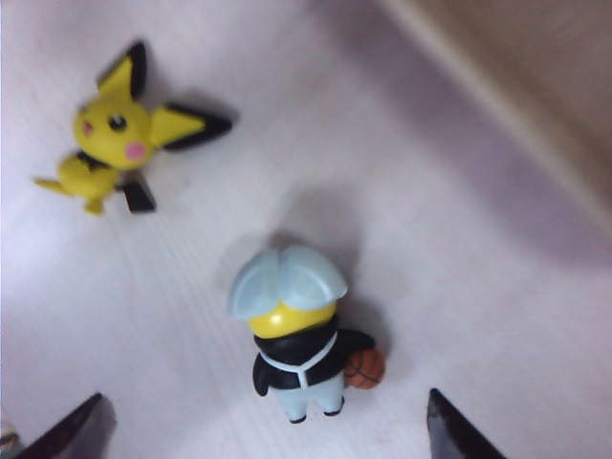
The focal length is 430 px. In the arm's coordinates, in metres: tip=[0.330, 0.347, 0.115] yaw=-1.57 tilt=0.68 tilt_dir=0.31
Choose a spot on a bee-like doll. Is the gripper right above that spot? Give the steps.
Bee-like doll: pixel (296, 330)
Spot straight below the gripper: (321, 355)
Gap right in the picture: about -0.007 m
Gap up in the picture: about 0.008 m
Picture right, in the arm's axes = (cos(yaw), sin(yaw)) = (cos(-1.57), sin(-1.57)) = (0.001, -1.000)
Picture up, in the arm's axes = (-sin(yaw), cos(yaw)) = (1.000, 0.001)
Move = gap right * picture right + gap up * picture up = -0.007 * (0.001, -1.000) + 0.008 * (1.000, 0.001) = (0.008, 0.007) m
Goal = tip + move = (0.330, 0.347) + (0.008, 0.007) = (0.338, 0.354) m
Length of the move = sqrt(0.008^2 + 0.007^2) = 0.011 m
Lined up (within 0.02 m)? 0.011 < 0.02, so yes
